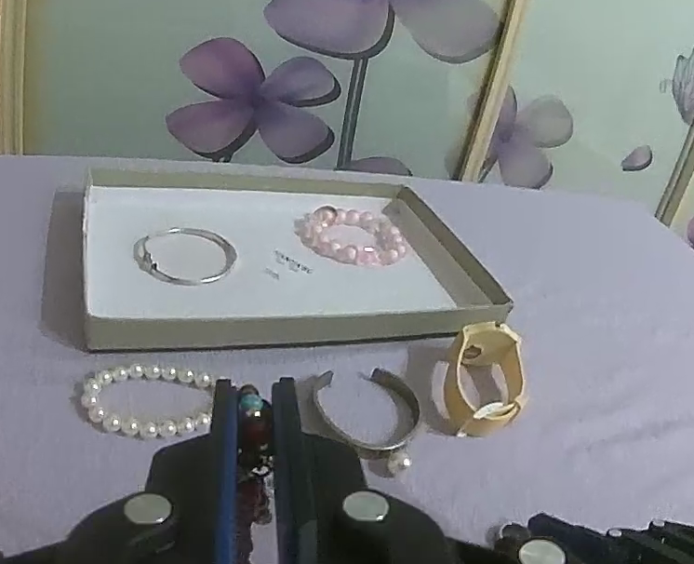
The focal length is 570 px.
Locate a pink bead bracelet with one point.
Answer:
[351,235]

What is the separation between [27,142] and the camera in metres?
0.760

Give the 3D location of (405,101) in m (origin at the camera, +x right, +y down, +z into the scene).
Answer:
(0.107, -0.311, 0.961)

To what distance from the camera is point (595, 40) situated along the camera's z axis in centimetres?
105.3

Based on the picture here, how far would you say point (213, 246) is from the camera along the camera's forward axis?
1.376 ft

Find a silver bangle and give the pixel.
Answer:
(185,256)

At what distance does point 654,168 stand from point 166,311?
144.5cm

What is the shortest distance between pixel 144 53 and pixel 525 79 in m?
0.722

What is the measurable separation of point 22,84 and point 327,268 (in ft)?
1.929

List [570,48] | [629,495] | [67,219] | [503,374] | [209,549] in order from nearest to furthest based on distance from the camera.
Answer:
[209,549]
[629,495]
[503,374]
[67,219]
[570,48]

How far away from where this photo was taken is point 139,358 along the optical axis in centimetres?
30.7

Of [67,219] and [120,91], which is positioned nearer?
[67,219]

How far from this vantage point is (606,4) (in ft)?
3.296

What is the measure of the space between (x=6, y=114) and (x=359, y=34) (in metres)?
0.566

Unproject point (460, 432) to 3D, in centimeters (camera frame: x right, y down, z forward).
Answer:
(6.8, 8.8, 32.6)

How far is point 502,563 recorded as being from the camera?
0.231ft

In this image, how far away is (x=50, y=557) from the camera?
0.216ft

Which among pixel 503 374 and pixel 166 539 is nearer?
pixel 166 539

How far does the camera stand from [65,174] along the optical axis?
45.7 cm

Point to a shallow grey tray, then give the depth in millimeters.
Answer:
[286,335], 341 millimeters
